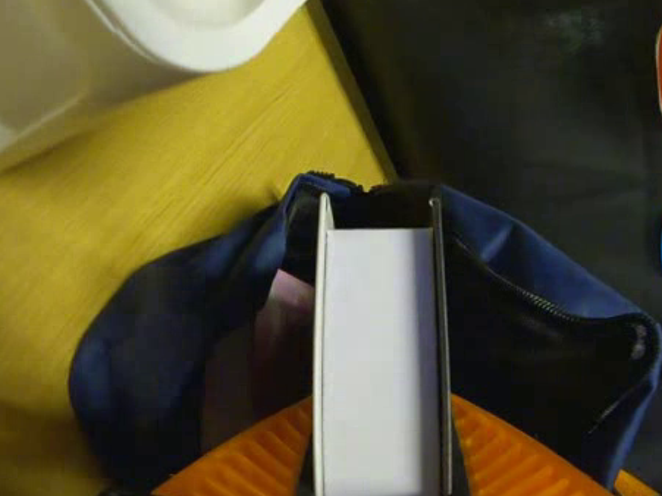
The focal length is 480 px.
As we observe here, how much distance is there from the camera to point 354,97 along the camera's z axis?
0.487 m

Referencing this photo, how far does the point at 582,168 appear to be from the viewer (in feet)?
1.514

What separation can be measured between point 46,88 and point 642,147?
517mm

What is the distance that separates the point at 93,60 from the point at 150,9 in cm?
1.8

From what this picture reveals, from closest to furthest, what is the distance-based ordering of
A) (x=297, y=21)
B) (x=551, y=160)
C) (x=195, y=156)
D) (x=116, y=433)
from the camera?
(x=116, y=433) → (x=195, y=156) → (x=297, y=21) → (x=551, y=160)

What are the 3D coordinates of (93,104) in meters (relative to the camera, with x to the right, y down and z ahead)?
(-0.062, -0.039, 0.104)

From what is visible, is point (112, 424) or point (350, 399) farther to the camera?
point (112, 424)

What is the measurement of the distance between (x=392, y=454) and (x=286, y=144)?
314 mm

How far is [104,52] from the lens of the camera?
8.3cm

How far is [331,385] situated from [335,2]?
16.59 inches

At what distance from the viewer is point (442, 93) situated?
1.455 feet

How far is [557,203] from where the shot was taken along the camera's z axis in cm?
51.6

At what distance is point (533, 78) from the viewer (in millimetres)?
392

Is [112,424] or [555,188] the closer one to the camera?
[112,424]

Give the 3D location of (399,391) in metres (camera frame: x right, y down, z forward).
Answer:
(0.016, 0.042, 0.114)

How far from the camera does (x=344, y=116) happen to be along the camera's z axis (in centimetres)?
46.6

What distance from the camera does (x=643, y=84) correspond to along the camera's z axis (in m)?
0.349

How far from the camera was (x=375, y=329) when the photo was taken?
123mm

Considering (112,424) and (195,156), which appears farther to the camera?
(195,156)

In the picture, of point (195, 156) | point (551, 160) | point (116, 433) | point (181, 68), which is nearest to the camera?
point (181, 68)

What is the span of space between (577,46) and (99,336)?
440 mm

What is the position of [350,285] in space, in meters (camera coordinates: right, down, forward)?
(0.005, 0.012, 0.129)
